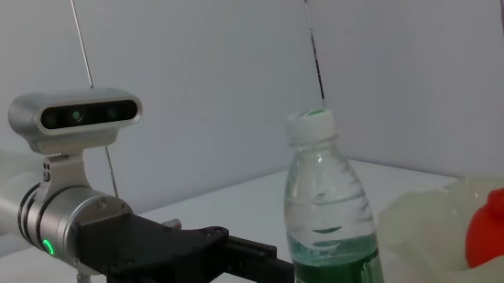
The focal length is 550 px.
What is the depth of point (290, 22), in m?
0.99
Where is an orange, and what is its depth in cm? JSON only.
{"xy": [487, 227], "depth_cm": 45.4}
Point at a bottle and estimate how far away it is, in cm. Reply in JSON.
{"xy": [334, 243], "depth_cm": 36.1}
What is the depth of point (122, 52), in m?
0.90
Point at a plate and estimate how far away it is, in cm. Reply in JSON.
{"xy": [431, 243], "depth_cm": 50.7}
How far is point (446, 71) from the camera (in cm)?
74.2
